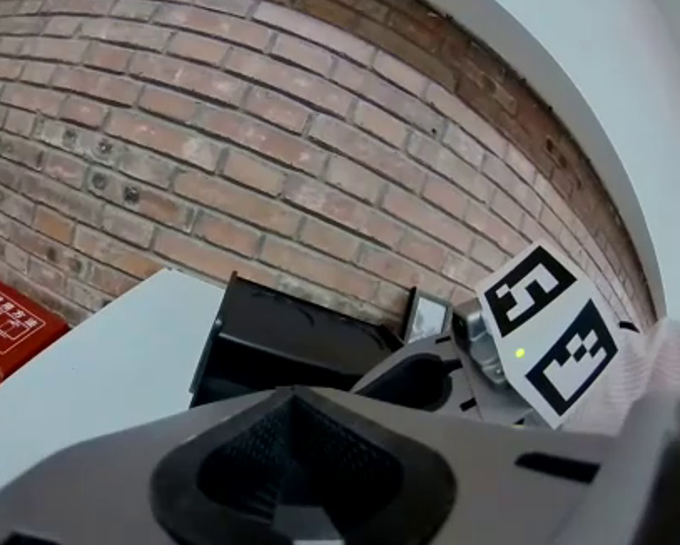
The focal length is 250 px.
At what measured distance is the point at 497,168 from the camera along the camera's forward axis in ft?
1.677

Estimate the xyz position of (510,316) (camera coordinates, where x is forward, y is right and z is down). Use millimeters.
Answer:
(136, 98, 26)

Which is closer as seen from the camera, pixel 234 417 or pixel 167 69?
pixel 234 417

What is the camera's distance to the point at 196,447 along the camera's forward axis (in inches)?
2.27

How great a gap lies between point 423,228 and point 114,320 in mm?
523

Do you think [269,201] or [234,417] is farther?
[269,201]

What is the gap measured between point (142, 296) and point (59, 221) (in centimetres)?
30.1

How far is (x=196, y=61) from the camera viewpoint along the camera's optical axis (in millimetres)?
302

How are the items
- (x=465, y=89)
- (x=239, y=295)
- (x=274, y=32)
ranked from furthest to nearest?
(x=465, y=89) → (x=274, y=32) → (x=239, y=295)

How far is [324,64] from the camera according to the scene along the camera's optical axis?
0.366 metres

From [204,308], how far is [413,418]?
0.339 metres

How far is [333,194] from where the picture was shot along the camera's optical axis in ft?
1.417

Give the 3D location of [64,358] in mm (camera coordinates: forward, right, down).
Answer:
(130, -226, 80)

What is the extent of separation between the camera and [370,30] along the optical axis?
14.41 inches

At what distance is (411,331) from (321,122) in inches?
16.82

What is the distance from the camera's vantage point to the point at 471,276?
1.844 feet

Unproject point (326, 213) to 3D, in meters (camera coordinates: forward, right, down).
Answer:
(0.437, -0.022, -0.105)

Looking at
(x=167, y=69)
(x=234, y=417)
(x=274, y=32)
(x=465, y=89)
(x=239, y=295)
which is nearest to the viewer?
(x=234, y=417)

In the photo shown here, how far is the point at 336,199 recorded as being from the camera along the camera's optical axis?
0.436m

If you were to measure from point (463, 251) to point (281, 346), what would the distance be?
1.537ft

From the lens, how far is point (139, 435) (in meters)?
0.057

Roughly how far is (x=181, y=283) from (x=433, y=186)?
50.0 centimetres

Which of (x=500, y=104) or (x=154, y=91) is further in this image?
(x=500, y=104)
